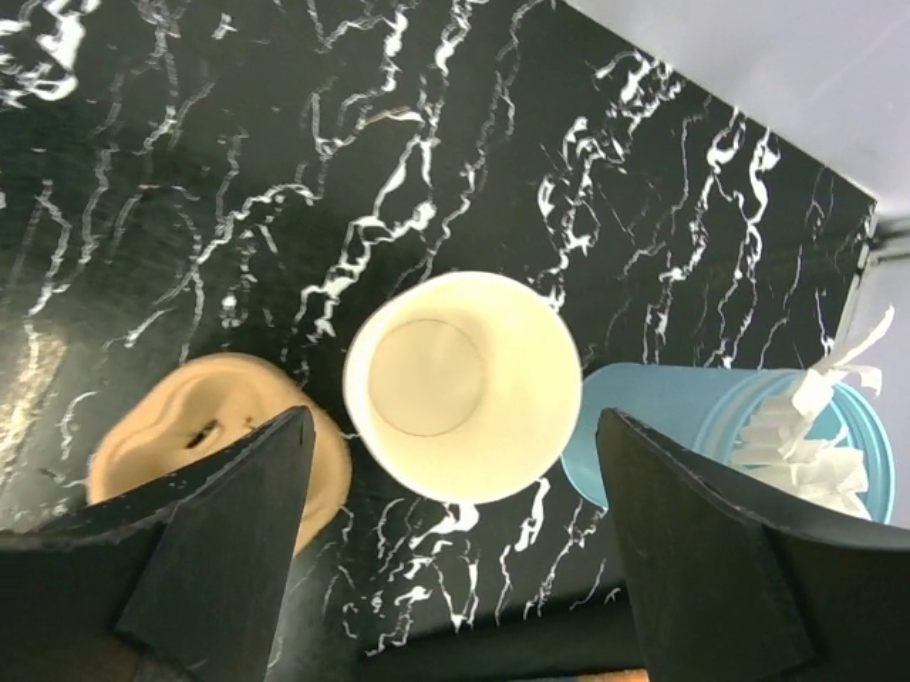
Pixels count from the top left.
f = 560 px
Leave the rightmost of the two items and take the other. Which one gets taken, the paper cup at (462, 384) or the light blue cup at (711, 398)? the paper cup
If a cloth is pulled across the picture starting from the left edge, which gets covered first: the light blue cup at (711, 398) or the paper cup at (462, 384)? the paper cup
